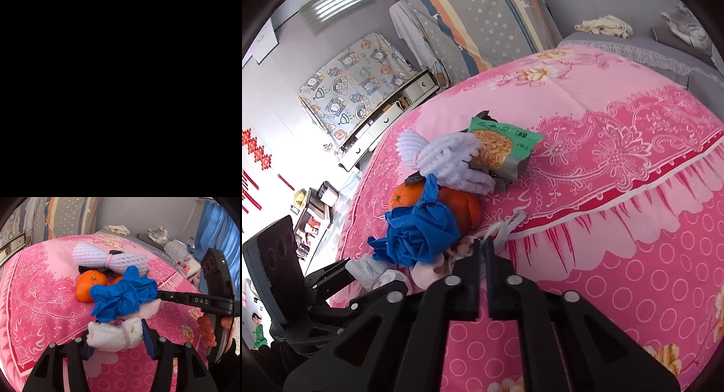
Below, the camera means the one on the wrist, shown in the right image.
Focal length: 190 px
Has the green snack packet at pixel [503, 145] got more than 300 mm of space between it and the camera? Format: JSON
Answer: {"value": false}
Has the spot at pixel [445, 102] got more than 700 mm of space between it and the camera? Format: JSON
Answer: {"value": false}
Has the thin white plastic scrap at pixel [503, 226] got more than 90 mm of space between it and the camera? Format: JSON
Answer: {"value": true}
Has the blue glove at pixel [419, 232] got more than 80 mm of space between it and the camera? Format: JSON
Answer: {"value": true}
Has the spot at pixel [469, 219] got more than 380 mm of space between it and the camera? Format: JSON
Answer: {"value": false}
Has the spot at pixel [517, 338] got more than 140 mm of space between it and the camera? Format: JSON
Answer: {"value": false}
